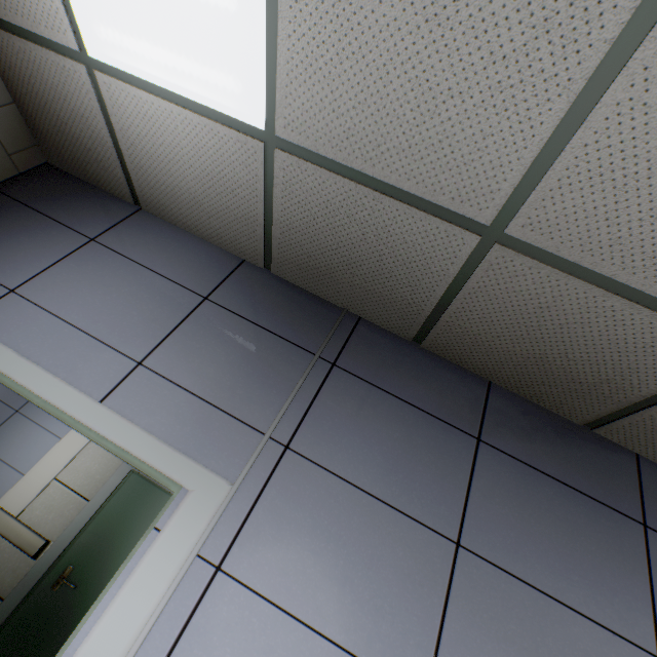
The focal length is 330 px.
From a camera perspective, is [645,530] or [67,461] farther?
[67,461]

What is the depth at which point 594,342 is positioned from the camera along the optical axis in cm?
139

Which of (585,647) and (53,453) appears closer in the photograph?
(585,647)

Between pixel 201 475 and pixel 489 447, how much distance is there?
134 centimetres

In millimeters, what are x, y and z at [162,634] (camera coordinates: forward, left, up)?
(1071, 541, -999)

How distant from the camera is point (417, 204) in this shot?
133cm

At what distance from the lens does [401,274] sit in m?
1.60

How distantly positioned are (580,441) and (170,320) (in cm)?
225

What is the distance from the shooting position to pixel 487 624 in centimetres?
122

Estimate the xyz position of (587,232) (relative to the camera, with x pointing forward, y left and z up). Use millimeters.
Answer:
(1118, -882, 327)

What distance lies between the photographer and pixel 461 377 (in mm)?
1832

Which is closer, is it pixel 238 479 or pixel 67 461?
pixel 238 479

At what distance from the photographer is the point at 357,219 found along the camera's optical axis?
4.89 ft

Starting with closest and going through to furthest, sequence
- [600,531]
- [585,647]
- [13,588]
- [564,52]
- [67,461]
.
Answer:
[564,52] < [585,647] < [600,531] < [13,588] < [67,461]

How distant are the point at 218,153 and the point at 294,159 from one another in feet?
1.41

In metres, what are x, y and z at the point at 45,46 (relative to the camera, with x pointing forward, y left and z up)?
(1.61, 1.39, 1.38)

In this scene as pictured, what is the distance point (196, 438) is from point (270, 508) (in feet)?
1.42

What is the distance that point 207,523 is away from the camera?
1.25 meters

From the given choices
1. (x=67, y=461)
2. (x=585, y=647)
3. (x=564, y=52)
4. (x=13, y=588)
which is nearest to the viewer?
(x=564, y=52)

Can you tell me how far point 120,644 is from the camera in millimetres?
1034

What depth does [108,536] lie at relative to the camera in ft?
12.1

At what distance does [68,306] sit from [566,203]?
2.23 m

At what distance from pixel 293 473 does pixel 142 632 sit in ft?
2.20
